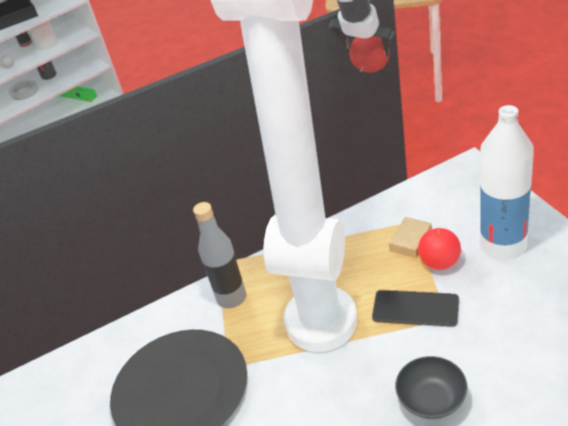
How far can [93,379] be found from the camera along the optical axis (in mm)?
1340

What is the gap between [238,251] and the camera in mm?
1925

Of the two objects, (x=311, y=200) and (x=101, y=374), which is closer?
(x=311, y=200)

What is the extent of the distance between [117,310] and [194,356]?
574 mm

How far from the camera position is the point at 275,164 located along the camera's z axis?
107.8 centimetres

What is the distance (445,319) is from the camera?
1.29 metres

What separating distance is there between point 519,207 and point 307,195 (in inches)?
16.62

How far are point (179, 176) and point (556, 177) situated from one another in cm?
146.4

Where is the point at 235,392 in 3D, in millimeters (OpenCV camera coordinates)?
(-81, 302, 1248)

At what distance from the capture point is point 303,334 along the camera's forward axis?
1287 millimetres

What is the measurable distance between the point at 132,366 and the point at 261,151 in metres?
0.65

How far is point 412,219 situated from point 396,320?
0.24 m

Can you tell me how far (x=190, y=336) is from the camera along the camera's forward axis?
4.447 ft

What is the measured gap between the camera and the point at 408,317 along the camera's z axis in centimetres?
130.7

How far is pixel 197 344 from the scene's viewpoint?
1343mm

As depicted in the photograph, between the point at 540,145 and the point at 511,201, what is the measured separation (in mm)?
1543

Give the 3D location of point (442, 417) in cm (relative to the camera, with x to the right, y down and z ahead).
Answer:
(24.4, 31.5, 113.1)

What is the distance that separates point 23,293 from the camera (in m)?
1.69

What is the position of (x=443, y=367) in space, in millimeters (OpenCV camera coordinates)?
(261, 254, 1205)
